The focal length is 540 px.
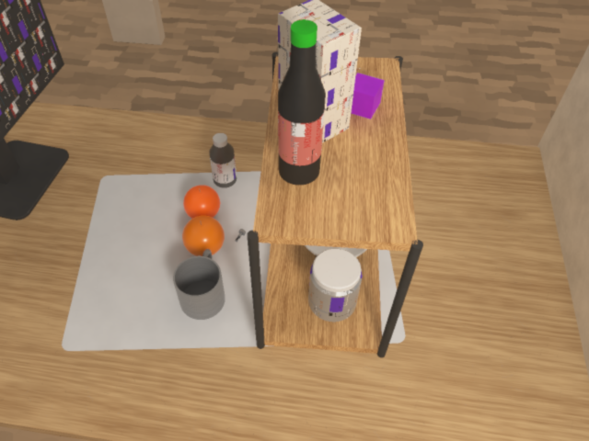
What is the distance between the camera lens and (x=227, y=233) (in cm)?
113.0

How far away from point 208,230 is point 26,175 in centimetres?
49.4

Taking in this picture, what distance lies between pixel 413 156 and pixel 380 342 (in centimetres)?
51.3

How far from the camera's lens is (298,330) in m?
0.977

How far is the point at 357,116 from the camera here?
0.864m

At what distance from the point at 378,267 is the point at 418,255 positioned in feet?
1.139

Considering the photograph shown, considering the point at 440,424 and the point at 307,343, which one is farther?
the point at 307,343

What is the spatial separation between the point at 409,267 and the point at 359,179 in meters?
0.143

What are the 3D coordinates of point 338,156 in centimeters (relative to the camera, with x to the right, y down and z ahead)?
(6.4, -9.5, 80.8)

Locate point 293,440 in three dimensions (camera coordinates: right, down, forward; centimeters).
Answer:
(-0.2, 35.5, 87.5)

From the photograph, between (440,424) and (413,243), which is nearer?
(413,243)

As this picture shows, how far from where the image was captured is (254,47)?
8.439 feet

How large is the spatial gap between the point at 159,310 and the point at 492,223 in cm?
70.3

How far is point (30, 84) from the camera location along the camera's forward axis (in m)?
1.194

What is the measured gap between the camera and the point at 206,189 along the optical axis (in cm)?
111.4

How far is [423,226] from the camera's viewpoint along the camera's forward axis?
1.152 meters

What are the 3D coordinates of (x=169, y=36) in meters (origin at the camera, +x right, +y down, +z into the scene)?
(-0.608, -0.901, 2.625)

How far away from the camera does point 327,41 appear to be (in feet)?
2.258

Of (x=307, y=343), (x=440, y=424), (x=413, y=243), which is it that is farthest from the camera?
(x=307, y=343)

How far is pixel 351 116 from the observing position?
86.4 centimetres

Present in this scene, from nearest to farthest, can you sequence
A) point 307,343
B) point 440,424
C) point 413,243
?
point 413,243 < point 440,424 < point 307,343

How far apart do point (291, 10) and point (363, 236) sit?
1.048 feet
